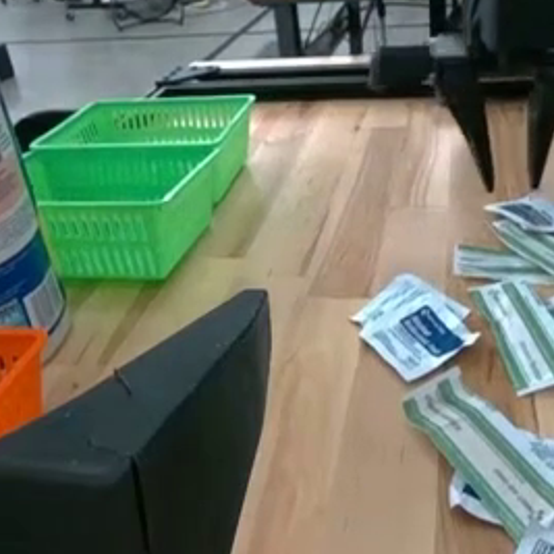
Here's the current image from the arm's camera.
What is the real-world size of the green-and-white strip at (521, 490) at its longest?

~3.4 inches

